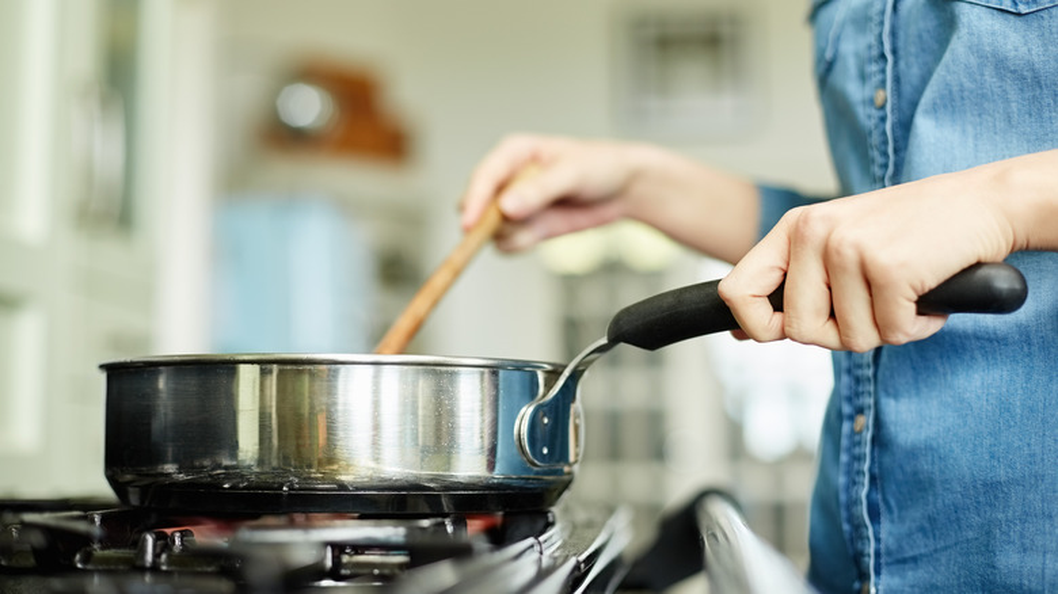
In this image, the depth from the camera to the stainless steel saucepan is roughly 72.5 centimetres.
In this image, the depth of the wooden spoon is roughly 96.5 centimetres.
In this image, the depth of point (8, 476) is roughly 133.2 centimetres.
